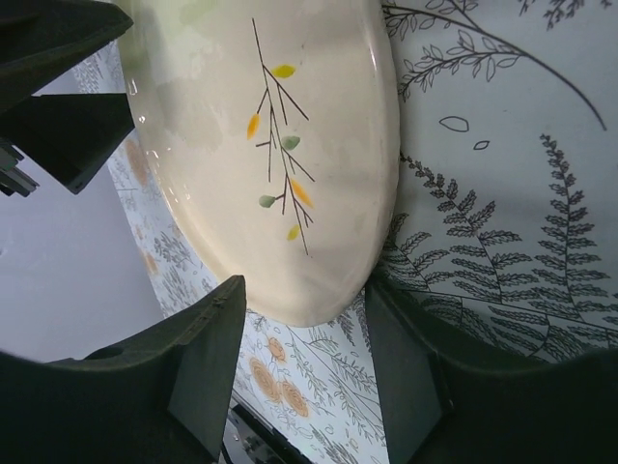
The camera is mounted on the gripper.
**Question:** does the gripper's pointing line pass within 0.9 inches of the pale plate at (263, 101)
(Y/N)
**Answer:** N

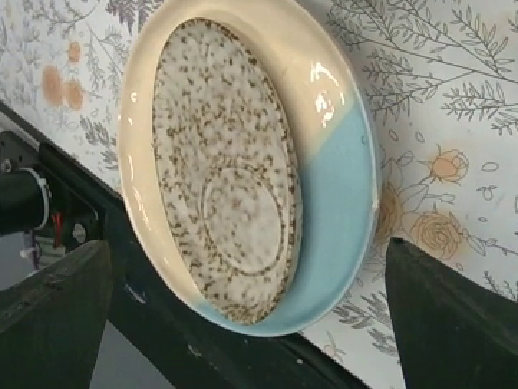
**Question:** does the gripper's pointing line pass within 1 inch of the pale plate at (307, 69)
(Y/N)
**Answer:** N

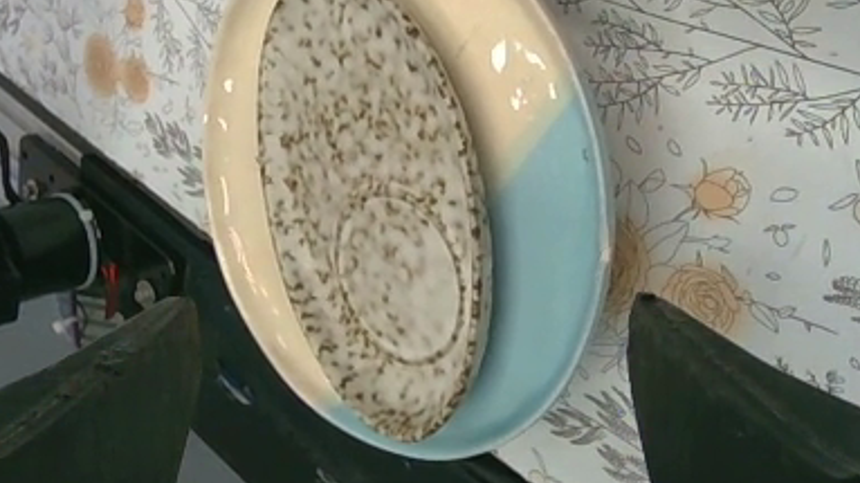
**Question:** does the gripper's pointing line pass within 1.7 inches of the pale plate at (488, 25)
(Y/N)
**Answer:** N

